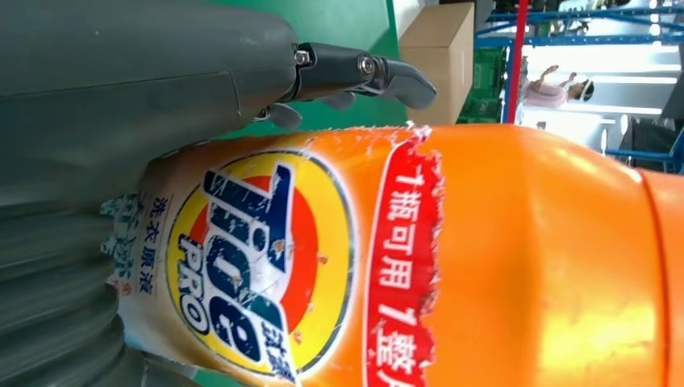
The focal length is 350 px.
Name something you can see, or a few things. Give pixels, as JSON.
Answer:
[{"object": "printed label", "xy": [259, 267]}]

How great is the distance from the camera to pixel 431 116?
0.896 metres

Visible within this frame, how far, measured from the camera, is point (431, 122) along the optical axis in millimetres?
907
